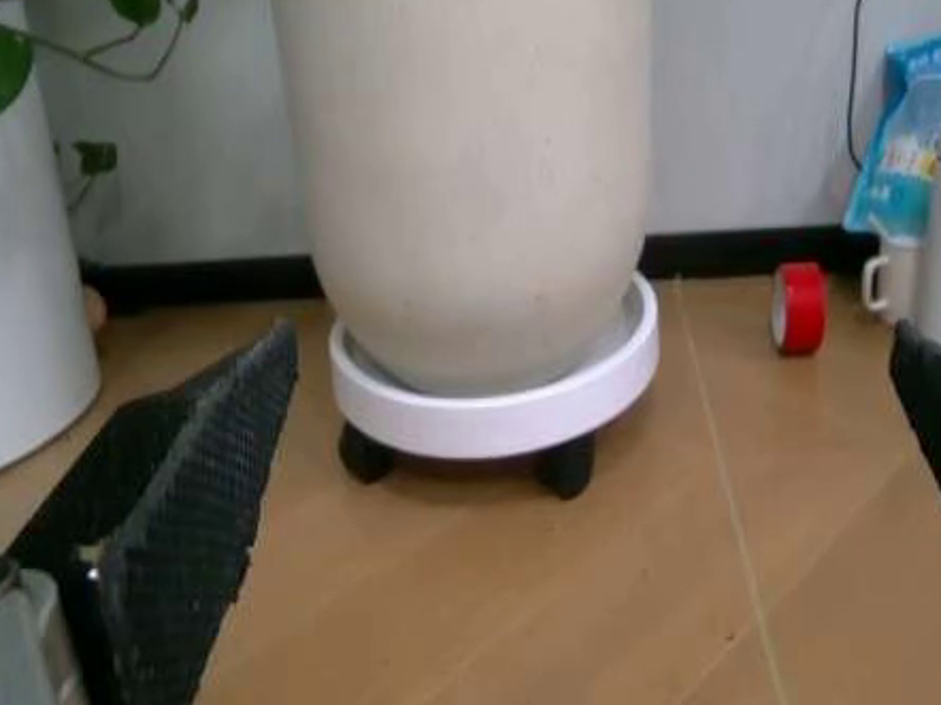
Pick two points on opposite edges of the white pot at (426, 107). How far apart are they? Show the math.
Actual size ≈ 34.4 cm
Endpoints: (290, 107), (648, 107)
Size in the image = 648 − 290 = 358 px
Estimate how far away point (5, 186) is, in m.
0.82
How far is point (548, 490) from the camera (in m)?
0.74
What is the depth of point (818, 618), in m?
0.57
